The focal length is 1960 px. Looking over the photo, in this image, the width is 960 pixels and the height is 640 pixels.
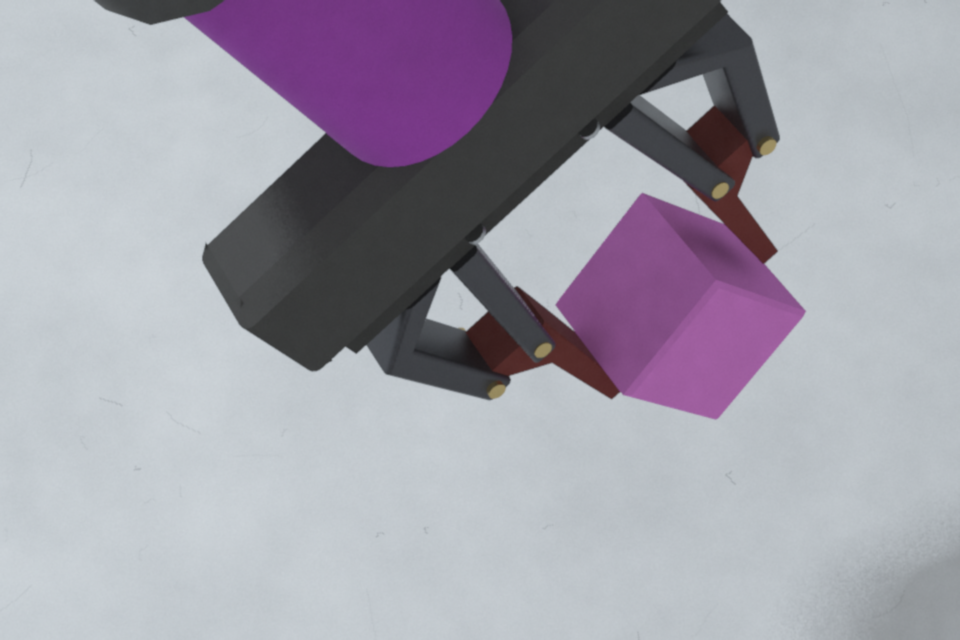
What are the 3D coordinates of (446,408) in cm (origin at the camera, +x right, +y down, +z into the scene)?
(-1.2, 3.1, 68.6)

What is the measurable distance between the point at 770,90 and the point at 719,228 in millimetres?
250

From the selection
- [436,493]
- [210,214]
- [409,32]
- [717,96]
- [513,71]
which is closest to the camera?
[409,32]

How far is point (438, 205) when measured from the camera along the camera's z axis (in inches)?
16.39

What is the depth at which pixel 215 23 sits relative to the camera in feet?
1.17

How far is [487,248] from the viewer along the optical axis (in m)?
0.72

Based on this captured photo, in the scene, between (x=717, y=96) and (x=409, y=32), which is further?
(x=717, y=96)

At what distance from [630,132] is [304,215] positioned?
0.08m

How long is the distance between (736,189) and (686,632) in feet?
0.72

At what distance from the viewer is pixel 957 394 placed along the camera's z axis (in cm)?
68.5

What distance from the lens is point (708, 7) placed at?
41.5 centimetres

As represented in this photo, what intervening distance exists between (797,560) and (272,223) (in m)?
0.30

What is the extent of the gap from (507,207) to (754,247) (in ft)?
0.27

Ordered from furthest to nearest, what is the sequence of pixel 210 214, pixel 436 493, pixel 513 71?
pixel 210 214
pixel 436 493
pixel 513 71

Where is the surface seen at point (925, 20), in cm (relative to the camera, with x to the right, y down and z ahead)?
(17.3, -11.7, 76.3)

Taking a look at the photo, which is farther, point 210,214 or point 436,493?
point 210,214

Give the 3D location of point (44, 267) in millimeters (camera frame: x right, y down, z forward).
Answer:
(-159, -19, 717)

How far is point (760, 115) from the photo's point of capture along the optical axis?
0.45 metres

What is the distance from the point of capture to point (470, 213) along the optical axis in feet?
1.39

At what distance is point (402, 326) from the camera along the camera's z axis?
44.4 cm

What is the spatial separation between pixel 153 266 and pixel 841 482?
258 millimetres

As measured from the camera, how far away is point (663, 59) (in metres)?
0.43

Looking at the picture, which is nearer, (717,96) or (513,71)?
(513,71)
